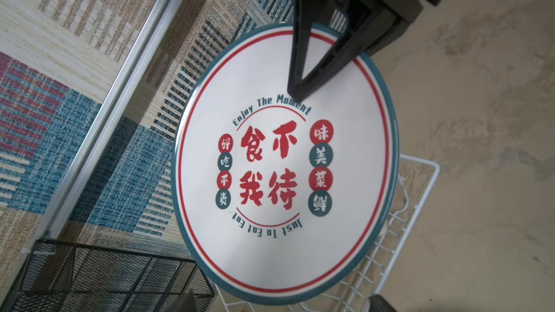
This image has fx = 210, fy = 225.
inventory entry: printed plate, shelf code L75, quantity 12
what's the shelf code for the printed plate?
the shelf code is L75.

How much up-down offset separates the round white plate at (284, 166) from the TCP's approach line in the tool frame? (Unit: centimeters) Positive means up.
+2.3

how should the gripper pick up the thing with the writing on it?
pinch it gently by the rim

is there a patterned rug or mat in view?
yes, there's a patterned one on the left side.

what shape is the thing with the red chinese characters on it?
round, like a disc

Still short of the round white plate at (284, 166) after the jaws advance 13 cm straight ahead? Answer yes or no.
No

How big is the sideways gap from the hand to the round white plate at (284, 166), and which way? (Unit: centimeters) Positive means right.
+0.6

